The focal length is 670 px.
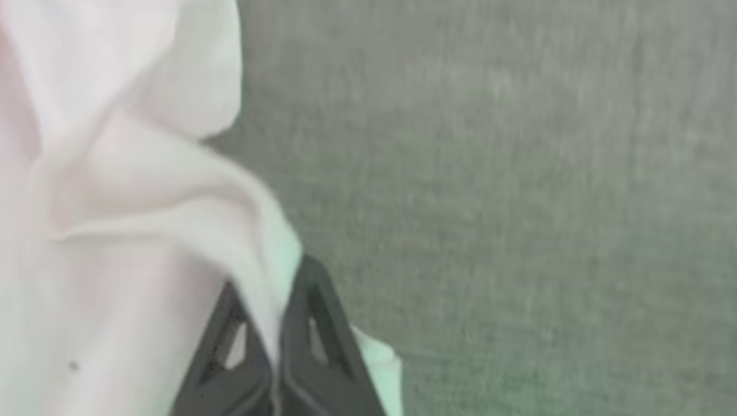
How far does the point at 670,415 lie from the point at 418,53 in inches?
3.06

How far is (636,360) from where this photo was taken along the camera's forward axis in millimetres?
129

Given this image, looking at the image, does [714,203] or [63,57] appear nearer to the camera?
[63,57]

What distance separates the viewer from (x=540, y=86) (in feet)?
0.421

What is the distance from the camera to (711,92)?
131 millimetres

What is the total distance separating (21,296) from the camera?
108mm

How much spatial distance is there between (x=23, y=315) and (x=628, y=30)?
4.69 inches

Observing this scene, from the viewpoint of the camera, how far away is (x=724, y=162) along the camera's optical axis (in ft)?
0.428

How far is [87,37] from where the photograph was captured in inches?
4.05

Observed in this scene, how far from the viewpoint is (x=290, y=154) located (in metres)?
0.125

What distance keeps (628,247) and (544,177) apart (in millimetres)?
19

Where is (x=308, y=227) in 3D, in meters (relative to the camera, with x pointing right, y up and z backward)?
(-0.011, -0.004, -0.125)

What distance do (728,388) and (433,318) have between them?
0.171 feet

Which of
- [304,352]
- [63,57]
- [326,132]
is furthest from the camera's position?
[326,132]

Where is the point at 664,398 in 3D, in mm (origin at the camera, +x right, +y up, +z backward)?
(51, -33, -129)

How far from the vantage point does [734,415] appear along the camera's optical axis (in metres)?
0.130

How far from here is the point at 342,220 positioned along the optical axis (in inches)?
4.94

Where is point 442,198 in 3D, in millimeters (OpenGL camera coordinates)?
(13, 2, -127)

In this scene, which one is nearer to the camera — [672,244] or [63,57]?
[63,57]

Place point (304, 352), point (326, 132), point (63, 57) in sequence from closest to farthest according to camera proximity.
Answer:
point (304, 352)
point (63, 57)
point (326, 132)

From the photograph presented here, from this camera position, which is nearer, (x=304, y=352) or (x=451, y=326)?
(x=304, y=352)

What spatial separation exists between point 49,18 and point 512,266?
3.61 inches
